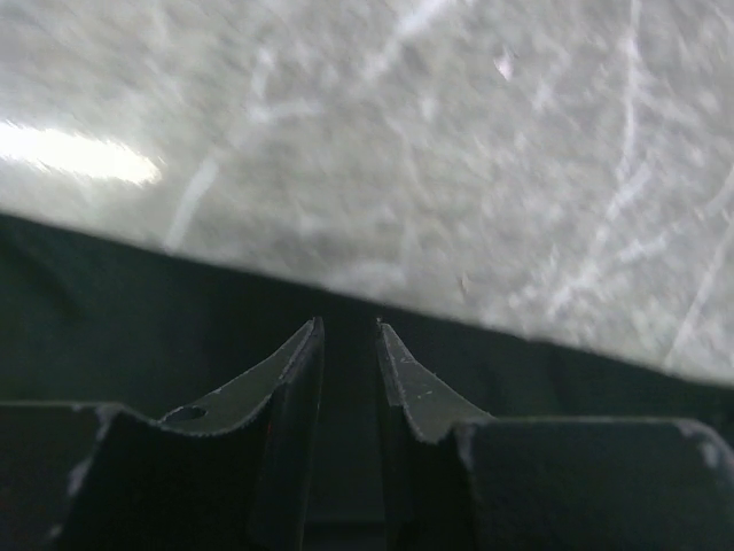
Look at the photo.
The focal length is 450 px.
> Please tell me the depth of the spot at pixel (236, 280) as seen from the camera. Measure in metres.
0.170
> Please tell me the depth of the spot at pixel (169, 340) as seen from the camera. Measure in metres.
0.168
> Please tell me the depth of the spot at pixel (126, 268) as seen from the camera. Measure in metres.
0.154
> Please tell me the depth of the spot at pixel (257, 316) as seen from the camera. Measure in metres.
0.177
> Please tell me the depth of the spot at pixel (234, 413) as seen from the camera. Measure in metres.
0.074
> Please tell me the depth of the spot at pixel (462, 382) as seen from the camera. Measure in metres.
0.212
